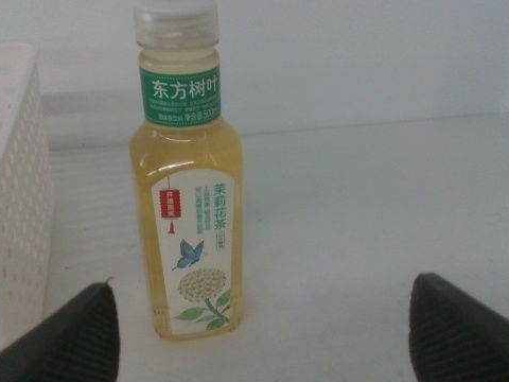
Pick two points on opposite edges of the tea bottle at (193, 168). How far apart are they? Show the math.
Real size ≈ 5.6 cm
Edge pixels: (133, 171), (241, 167)
Apparent size = sqrt((241 - 133)^2 + (171 - 167)^2) = 108 px
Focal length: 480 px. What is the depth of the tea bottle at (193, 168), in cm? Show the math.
Distance from the camera = focal length * real size / apparent size = 480 * 5.6 / 108 = 24.9 cm
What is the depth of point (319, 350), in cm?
31.1
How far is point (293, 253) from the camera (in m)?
0.393
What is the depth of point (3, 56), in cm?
38.4
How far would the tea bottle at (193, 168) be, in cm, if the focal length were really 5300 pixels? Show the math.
Distance from the camera = focal length * real size / apparent size = 5300 * 5.6 / 108 = 274.8 cm
